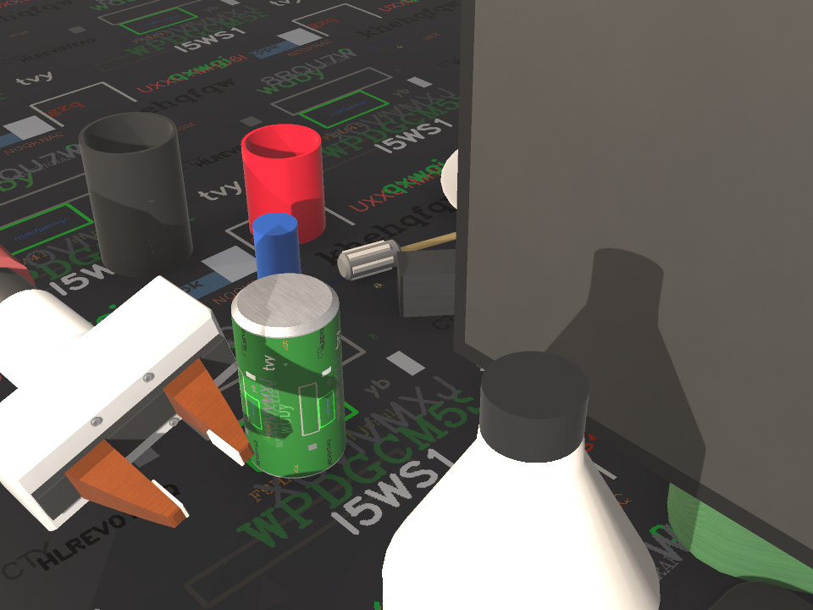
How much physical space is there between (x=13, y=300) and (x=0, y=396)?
0.199m

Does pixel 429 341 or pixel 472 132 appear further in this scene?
pixel 429 341

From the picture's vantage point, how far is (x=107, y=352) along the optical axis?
0.575 meters

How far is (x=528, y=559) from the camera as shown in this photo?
0.312 m

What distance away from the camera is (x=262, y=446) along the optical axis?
27.78 inches

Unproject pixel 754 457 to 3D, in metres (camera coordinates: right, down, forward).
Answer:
(0.154, 0.067, 0.488)

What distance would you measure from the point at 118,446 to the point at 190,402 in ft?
0.144

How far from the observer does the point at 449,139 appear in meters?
1.118

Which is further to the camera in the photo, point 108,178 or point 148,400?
point 108,178

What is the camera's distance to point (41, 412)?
1.822 feet

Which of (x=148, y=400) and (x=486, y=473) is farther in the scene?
(x=148, y=400)

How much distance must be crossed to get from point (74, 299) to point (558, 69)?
21.12 inches

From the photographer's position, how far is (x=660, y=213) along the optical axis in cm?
47.0

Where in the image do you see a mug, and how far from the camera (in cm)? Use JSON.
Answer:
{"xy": [137, 193], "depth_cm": 87.1}

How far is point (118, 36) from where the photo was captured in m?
1.349

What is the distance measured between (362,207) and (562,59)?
541mm

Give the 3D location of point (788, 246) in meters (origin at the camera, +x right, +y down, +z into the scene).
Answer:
(0.149, -0.023, 0.430)

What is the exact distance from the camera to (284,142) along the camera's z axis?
96.7 centimetres
